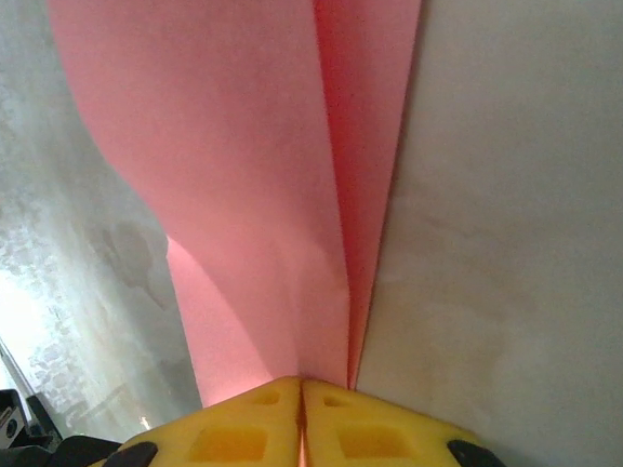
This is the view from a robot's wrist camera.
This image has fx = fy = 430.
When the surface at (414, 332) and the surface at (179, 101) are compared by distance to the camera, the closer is the surface at (414, 332).
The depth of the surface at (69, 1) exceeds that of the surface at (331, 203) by five centimetres.
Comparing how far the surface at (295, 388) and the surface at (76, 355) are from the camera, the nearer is the surface at (295, 388).
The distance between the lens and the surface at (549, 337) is five centimetres.
